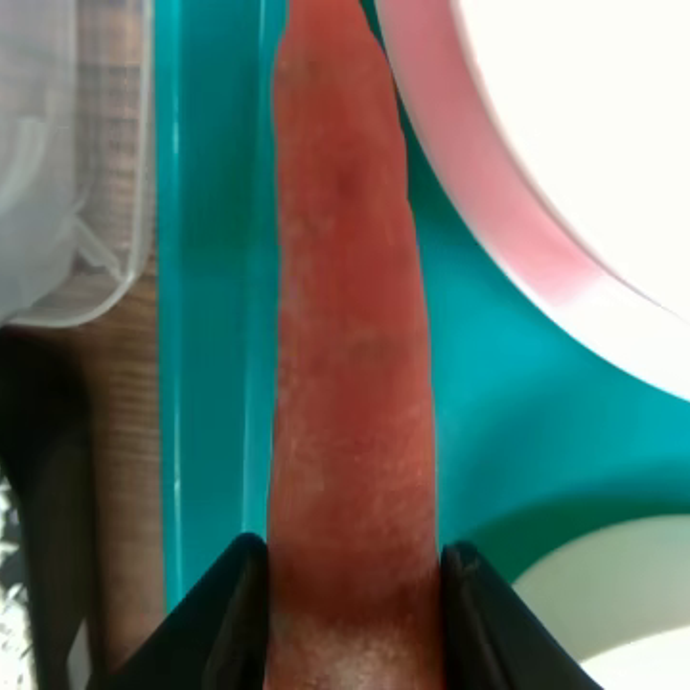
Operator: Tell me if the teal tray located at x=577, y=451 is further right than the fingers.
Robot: yep
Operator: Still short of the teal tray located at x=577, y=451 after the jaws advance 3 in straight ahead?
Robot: nope
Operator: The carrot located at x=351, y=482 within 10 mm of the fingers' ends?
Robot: nope
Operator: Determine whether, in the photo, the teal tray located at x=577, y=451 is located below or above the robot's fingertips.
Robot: above
